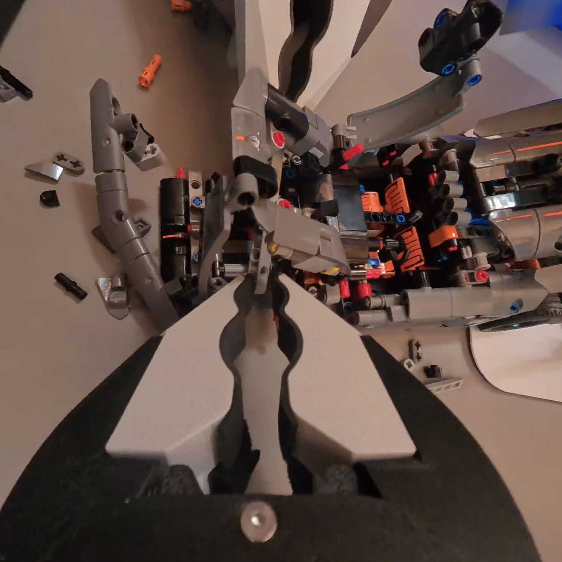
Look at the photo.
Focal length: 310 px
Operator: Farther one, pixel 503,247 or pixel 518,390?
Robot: Pixel 518,390
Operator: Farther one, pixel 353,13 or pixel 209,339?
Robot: Pixel 353,13
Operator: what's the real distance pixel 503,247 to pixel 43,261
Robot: Roughly 0.236 m
